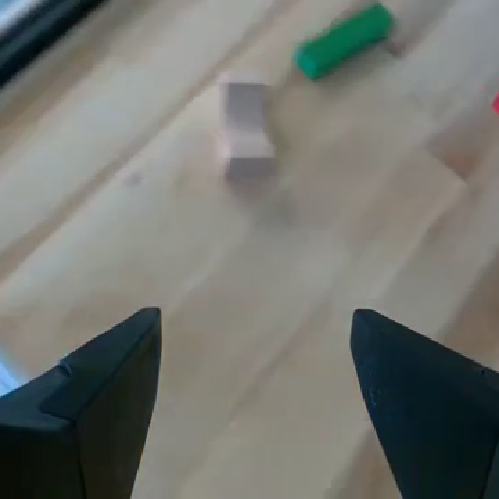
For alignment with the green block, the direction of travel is right.
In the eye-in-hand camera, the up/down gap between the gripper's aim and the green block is 3.9 inches up.
